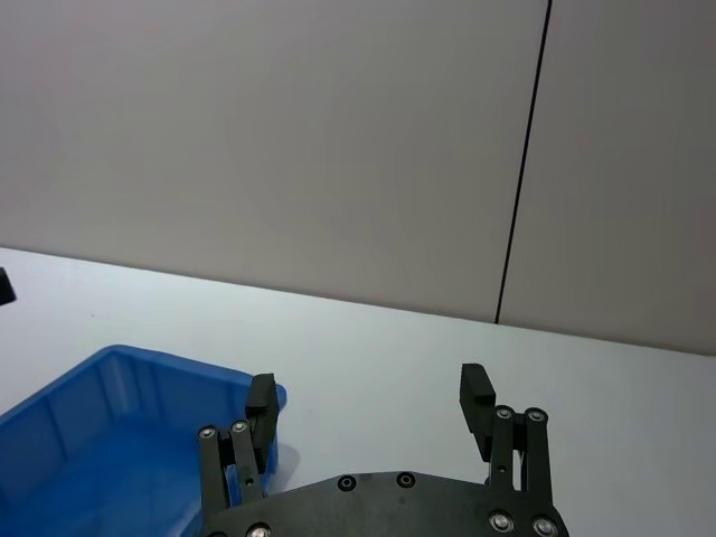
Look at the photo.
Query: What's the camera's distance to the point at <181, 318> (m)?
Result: 0.568
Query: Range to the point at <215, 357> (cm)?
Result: 49.8
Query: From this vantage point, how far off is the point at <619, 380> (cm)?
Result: 47.2
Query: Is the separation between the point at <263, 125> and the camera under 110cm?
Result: Yes.
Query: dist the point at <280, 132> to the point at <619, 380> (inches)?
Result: 19.2
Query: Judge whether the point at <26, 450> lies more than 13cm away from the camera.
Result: Yes.
